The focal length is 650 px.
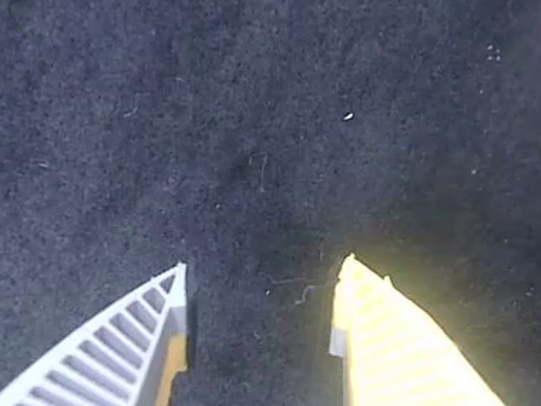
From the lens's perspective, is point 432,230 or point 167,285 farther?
point 432,230

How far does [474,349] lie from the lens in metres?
0.154

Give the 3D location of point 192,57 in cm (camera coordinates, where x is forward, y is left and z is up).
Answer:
(14.5, 1.8, 3.3)

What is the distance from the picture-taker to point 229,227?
5.90 inches

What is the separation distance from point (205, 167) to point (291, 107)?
24mm

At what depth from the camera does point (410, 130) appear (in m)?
0.148

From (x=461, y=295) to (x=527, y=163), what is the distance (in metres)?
0.034

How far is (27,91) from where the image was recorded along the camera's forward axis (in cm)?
14.6

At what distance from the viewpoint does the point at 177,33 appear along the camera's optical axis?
14.5 cm

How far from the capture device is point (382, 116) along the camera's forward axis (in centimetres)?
14.7

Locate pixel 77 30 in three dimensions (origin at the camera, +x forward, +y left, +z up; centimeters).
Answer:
(14.4, 4.3, 3.9)

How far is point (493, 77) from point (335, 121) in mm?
37

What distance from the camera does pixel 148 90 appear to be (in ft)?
0.479

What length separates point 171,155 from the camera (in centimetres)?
14.8

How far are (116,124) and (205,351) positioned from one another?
0.186 ft

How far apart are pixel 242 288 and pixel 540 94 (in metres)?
0.081

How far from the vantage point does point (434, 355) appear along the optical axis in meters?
0.105

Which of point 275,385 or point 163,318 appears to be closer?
point 163,318

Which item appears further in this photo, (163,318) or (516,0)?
(516,0)

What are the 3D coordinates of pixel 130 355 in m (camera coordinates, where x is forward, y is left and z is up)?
(0.100, 0.022, -0.023)
